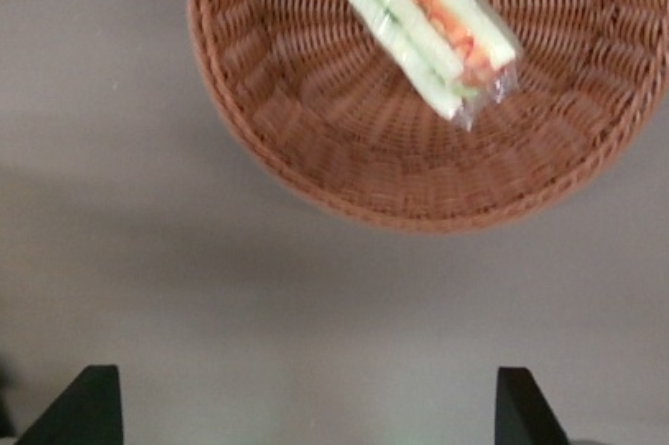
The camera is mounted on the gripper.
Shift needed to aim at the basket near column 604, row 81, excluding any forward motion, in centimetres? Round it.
right by 17 and up by 7
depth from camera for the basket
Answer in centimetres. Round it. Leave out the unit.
41
